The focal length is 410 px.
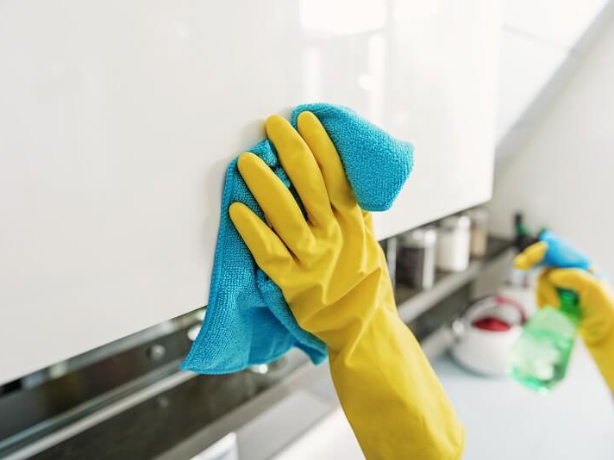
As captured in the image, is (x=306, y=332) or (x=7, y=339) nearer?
(x=7, y=339)

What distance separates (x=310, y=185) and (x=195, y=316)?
528mm

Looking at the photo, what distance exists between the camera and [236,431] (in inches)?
30.3

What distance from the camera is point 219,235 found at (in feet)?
1.04

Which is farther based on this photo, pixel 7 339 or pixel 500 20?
pixel 500 20

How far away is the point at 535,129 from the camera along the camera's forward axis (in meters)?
1.20

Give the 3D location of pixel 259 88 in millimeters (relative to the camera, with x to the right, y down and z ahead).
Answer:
(-36, -107, 312)

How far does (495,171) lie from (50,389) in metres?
1.29

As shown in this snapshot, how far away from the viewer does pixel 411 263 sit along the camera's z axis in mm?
1032

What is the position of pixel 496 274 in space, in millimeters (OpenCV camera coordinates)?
(635, 149, 1399)

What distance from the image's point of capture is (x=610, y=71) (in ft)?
3.41

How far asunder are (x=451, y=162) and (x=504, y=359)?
831 mm

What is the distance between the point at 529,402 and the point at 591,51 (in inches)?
35.7

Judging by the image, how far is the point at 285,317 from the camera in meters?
0.40

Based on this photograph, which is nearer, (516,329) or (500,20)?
(500,20)

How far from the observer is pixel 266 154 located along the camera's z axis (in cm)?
32

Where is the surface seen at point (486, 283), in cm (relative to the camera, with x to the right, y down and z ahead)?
(62, 18, 143)

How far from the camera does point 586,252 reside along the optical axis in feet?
3.90

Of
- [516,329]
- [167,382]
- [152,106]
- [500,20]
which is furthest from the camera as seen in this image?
[516,329]

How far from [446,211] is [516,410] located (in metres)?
0.79

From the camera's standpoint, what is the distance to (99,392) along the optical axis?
659 mm

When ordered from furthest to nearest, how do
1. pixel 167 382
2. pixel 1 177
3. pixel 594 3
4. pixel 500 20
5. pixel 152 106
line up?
pixel 594 3 > pixel 167 382 > pixel 500 20 > pixel 152 106 > pixel 1 177

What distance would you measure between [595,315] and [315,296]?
72 cm
